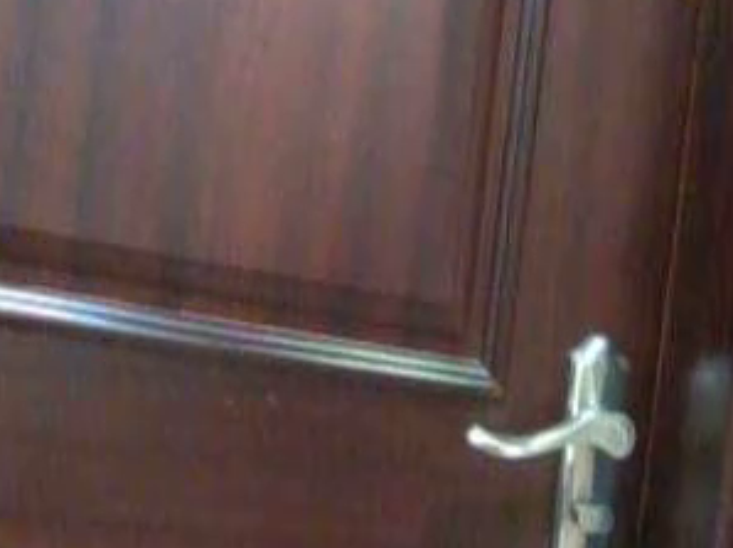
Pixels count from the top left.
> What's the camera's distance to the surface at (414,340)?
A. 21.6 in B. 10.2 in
A
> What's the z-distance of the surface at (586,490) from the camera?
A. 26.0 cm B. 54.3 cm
B
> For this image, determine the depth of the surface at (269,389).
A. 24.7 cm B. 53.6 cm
B
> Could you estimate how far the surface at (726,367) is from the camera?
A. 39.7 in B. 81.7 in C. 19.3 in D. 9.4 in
C
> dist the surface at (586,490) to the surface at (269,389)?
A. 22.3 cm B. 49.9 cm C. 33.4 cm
A
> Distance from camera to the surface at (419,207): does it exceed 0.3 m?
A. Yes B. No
A
